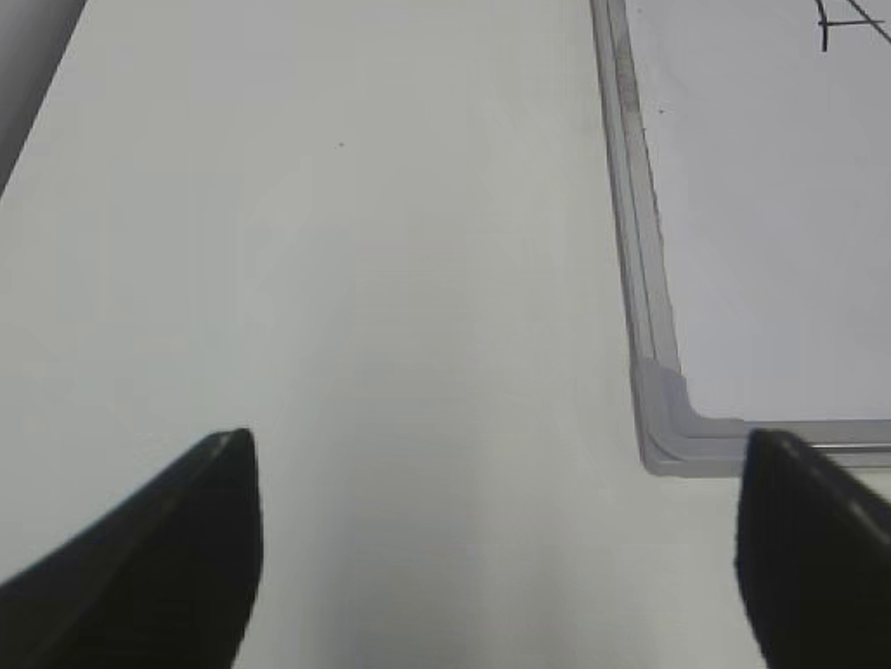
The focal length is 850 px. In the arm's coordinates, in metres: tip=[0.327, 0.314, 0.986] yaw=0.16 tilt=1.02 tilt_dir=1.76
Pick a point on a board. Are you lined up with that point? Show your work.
Board: at (813, 226)
Going straight down, the gripper lands: below the image
Error right in the image: about 0.158 m
Error up in the image: about 0.230 m
Image right, in the arm's axes = (cos(yaw), sin(yaw)) = (cos(0.16), sin(0.16)) = (0.987, 0.159)
Image up, in the arm's axes = (-sin(yaw), cos(yaw)) = (-0.159, 0.987)
Move = error right * image right + error up * image up = 0.158 * (0.987, 0.159) + 0.230 * (-0.159, 0.987) = (0.119, 0.252) m
New position = tip + move = (0.327, 0.314) + (0.119, 0.252) = (0.446, 0.566) m
Distance to move = sqrt(0.119^2 + 0.252^2) = 0.279 m
Lined up (within 0.02 m)? 0.279 >= 0.02, so no
